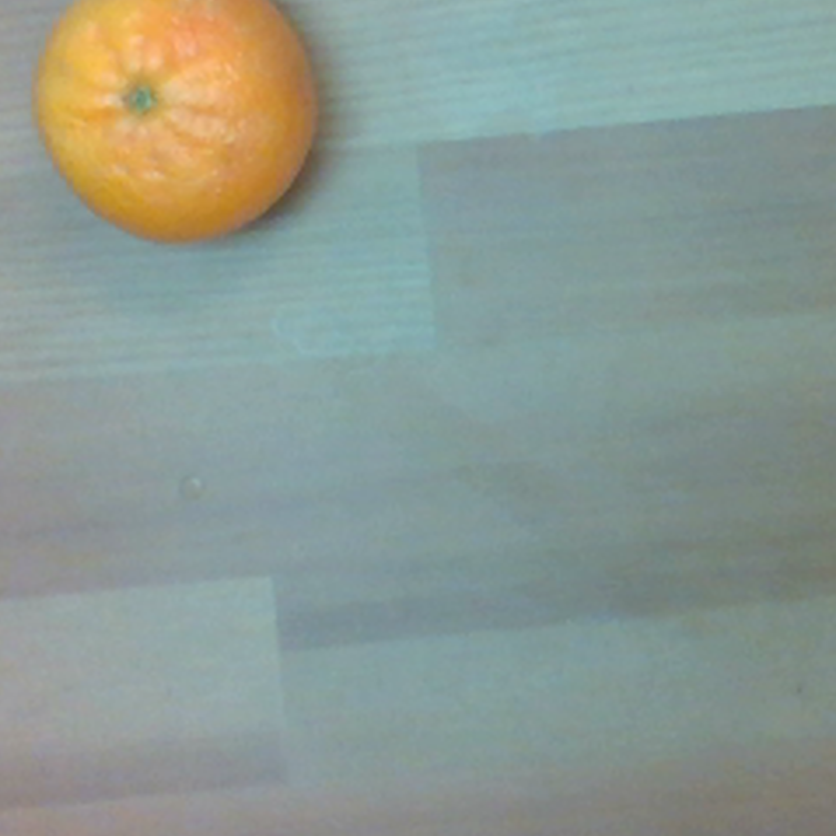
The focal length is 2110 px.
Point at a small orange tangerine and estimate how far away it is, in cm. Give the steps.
Pixel: (176, 99)
Opposite edges: (33, 103), (316, 103)
Span in the image = 316 − 33 = 283 px
Physical span ≈ 5.5 cm
Depth = focal length × physical span / span in the image = 2110 × 5.5 / 283 = 41.0 cm
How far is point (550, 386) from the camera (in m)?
0.445
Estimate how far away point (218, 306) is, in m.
0.448
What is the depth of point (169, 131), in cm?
40.9
